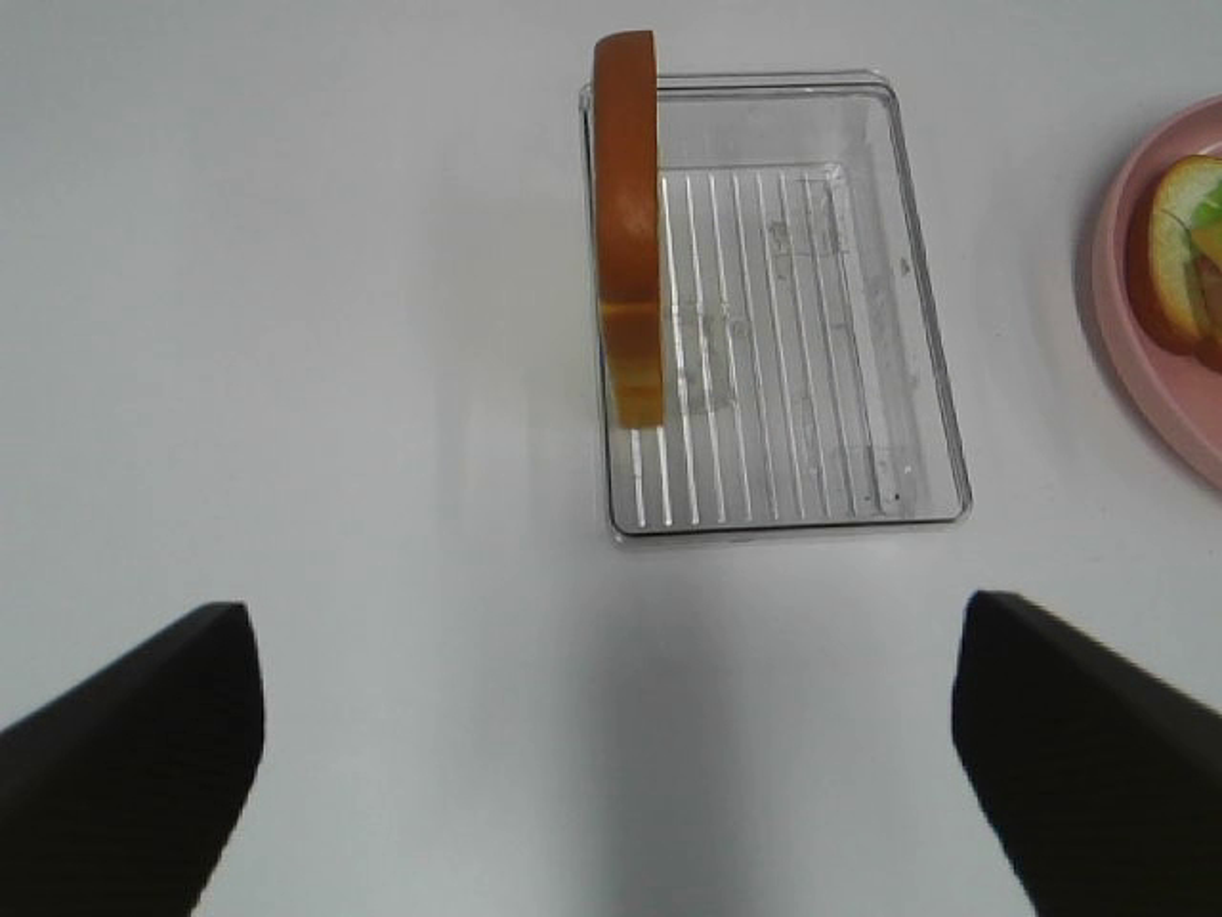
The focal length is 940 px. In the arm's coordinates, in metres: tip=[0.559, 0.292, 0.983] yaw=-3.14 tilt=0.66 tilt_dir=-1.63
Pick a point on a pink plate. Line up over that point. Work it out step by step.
Pink plate: pixel (1177, 392)
Where the gripper would land: (558, 687)
Gap right in the picture: about 0.263 m
Gap up in the picture: about 0.128 m
Picture right, in the arm's axes = (cos(yaw), sin(yaw)) = (cos(-3.14), sin(-3.14)) = (-1.000, -0.002)
Picture up, in the arm's axes = (-sin(yaw), cos(yaw)) = (0.002, -1.000)
Move = gap right * picture right + gap up * picture up = 0.263 * (-1.000, -0.002) + 0.128 * (0.002, -1.000) = (-0.263, -0.129) m
Target = tip + move = (0.559, 0.292) + (-0.263, -0.129) = (0.296, 0.163) m
Length of the move = sqrt((-0.263)^2 + (-0.129)^2) = 0.293 m
Lined up before the move (within 0.02 m)? 0.293 >= 0.02, so no
